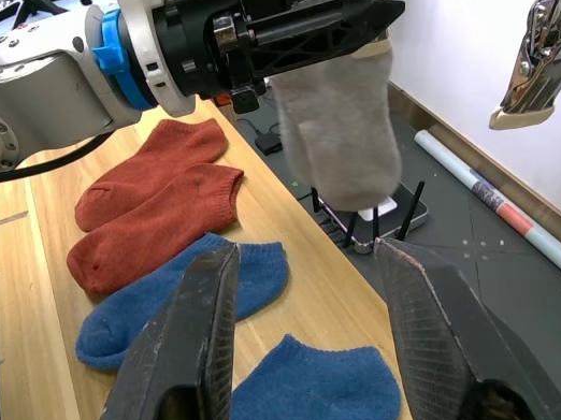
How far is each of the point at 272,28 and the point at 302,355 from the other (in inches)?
7.89

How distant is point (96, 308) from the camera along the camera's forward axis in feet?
1.047

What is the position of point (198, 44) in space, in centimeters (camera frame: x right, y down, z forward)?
(-3.7, -7.5, 18.9)

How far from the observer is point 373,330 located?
0.966 ft

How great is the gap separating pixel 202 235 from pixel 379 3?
0.253 meters

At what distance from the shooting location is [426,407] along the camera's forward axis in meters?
0.074

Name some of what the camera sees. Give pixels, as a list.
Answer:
- hanging light grey sock (342, 130)

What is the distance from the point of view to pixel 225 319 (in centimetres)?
7.7

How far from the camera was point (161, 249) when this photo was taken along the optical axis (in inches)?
14.47

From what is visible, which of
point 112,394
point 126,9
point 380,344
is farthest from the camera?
point 380,344

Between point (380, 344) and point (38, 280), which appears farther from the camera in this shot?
point (38, 280)

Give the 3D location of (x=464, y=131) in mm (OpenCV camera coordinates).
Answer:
(557, -237, 1266)

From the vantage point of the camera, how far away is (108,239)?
1.222ft

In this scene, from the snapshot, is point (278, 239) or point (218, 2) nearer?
point (218, 2)

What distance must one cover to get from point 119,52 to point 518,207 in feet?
3.811

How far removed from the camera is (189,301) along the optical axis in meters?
0.072

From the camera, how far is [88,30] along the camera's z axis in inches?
7.55

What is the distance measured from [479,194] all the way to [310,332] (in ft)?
3.358
